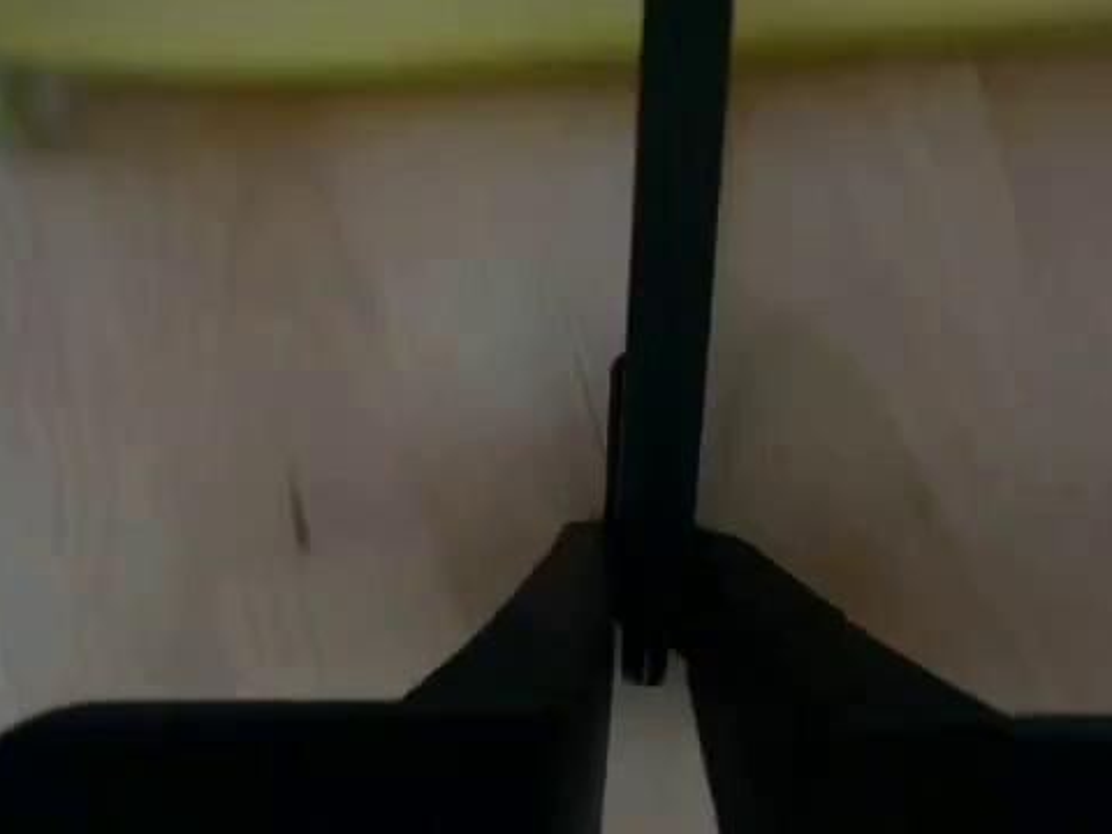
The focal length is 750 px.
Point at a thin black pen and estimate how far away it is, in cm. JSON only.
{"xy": [668, 258], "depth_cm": 9.4}
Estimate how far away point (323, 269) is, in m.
0.112
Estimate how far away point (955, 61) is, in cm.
9.2
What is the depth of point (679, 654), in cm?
10.1
